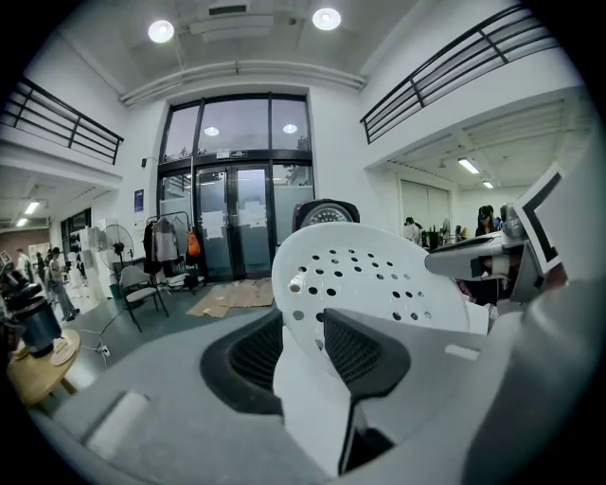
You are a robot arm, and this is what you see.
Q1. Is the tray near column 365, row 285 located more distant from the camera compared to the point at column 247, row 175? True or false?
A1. false

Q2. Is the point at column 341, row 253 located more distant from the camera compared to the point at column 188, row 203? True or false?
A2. false

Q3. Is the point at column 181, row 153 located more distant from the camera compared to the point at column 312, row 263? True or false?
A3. true

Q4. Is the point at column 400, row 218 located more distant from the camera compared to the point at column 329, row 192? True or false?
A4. true

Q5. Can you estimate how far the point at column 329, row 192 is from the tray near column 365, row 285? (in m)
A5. 2.94 m

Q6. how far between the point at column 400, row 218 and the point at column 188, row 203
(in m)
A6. 5.02 m

